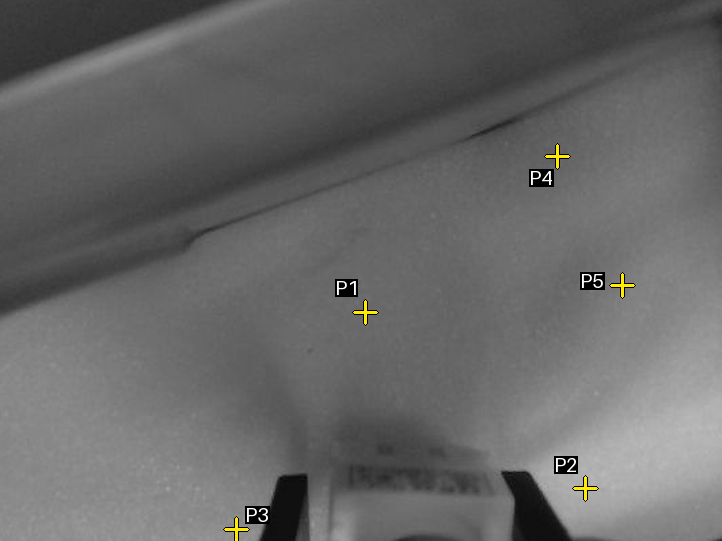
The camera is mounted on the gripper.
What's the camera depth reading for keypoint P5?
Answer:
7.4 inches
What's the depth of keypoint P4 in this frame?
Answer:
7.1 inches
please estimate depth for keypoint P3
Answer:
7.5 inches
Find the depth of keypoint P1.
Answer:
7.3 inches
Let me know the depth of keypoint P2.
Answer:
7.7 inches
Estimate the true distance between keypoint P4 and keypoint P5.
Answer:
1.7 inches
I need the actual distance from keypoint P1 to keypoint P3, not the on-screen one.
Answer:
3.1 inches
